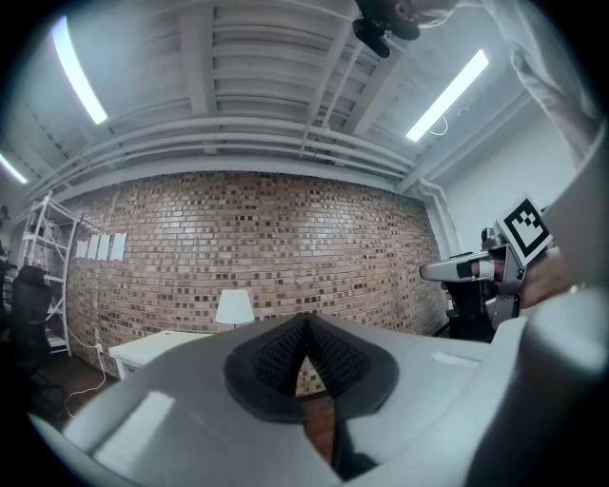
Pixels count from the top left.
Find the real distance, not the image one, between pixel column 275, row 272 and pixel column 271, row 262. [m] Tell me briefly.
The distance of pixel column 275, row 272 from pixel column 271, row 262 is about 0.10 meters.
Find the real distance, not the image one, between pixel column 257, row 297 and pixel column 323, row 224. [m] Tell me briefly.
The distance of pixel column 257, row 297 from pixel column 323, row 224 is about 0.97 meters.
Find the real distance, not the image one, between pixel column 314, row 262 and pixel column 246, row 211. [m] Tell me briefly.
The distance of pixel column 314, row 262 from pixel column 246, row 211 is about 0.83 meters.
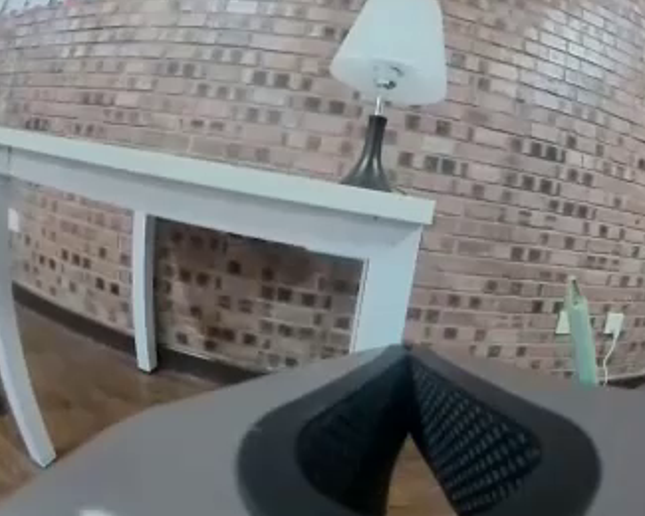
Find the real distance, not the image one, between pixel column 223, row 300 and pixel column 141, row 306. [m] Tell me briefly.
The distance of pixel column 223, row 300 from pixel column 141, row 306 is about 0.28 meters.
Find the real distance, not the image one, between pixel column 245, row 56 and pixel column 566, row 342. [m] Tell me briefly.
The distance of pixel column 245, row 56 from pixel column 566, row 342 is about 1.56 meters.
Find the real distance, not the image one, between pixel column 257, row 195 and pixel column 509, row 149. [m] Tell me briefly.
The distance of pixel column 257, row 195 from pixel column 509, row 149 is about 0.86 meters.
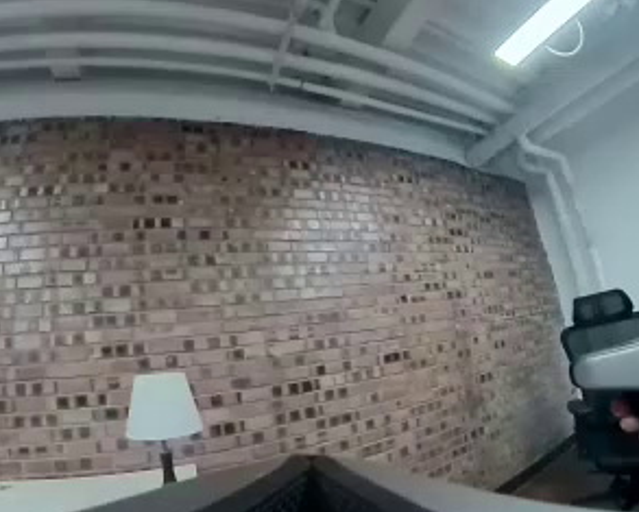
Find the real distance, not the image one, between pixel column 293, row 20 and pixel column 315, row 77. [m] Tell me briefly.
The distance of pixel column 293, row 20 from pixel column 315, row 77 is about 0.60 meters.
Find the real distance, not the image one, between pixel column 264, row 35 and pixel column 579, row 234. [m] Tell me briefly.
The distance of pixel column 264, row 35 from pixel column 579, row 234 is about 2.70 meters.
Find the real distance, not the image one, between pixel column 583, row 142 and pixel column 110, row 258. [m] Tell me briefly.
The distance of pixel column 583, row 142 from pixel column 110, row 258 is about 3.42 meters.
